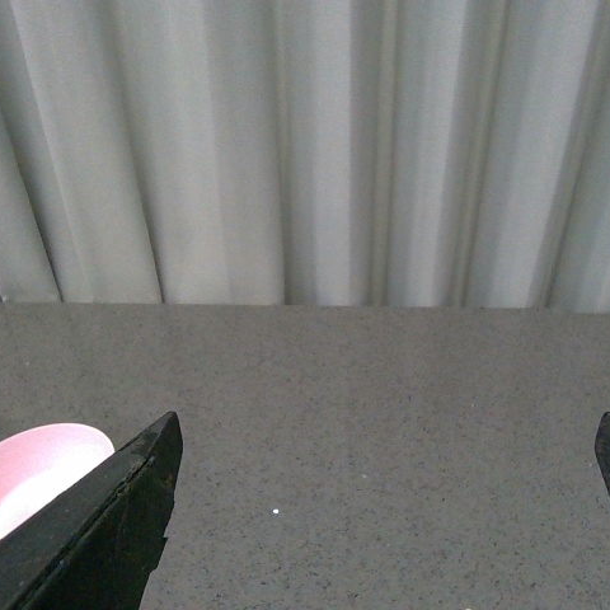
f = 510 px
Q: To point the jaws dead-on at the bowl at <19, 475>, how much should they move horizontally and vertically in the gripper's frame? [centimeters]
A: The gripper should go 27.9 centimetres to the left and 26.5 centimetres down.
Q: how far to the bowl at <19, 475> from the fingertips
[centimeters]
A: It's 44.5 centimetres.
